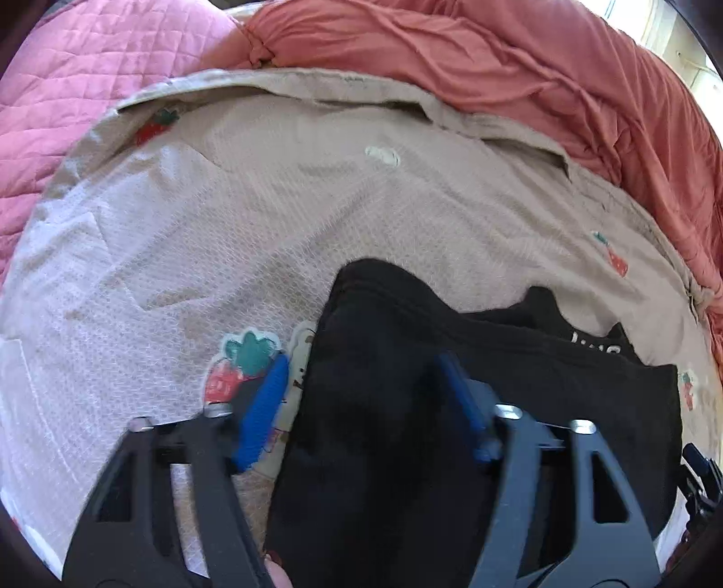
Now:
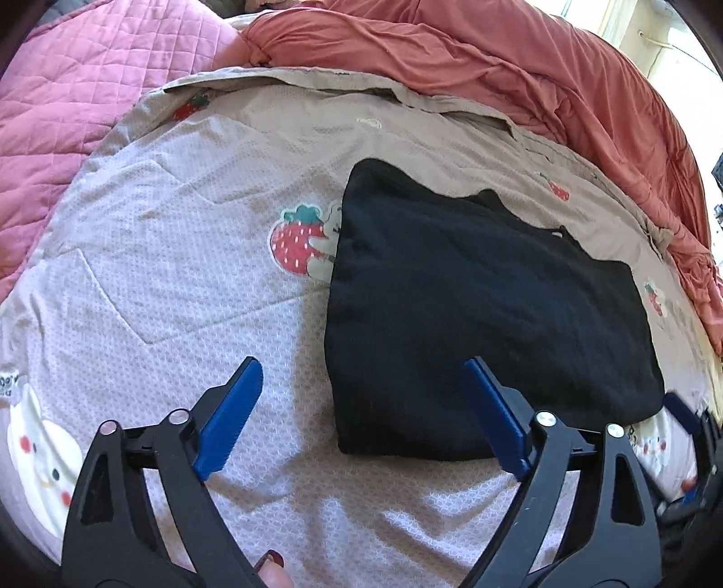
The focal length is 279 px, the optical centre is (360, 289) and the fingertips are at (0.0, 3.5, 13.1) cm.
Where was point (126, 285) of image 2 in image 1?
[59, 411]
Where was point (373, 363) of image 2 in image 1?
out of view
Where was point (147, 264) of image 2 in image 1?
[75, 390]
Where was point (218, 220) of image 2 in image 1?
[142, 341]
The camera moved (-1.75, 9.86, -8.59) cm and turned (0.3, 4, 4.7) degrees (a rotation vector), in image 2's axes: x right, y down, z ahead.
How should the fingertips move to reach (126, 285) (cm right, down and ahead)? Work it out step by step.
Match in image 1: (59, 411)
Lens distortion: too large to triangulate
Estimated depth ≈ 15.3 cm
Right of the camera ≈ -17.5 cm
Down from the camera ≈ -0.3 cm
From the fingertips = (right, down, depth) − fingertips = (-17.5, -0.3, 15.3) − (0.0, 3.5, 13.1) = (-17.5, -3.8, 2.2) cm
Between the fingers? no
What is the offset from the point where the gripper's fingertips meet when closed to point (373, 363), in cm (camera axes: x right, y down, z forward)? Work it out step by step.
Match in image 1: out of view, so can't triangulate
Estimated depth ≈ 13.7 cm
Right of the camera ≈ 0.6 cm
Down from the camera ≈ 3.8 cm
From the fingertips = (right, down, depth) − fingertips = (0.6, 3.8, 13.7) − (0.0, 3.5, 13.1) = (0.6, 0.3, 0.6) cm
Between the fingers? maybe
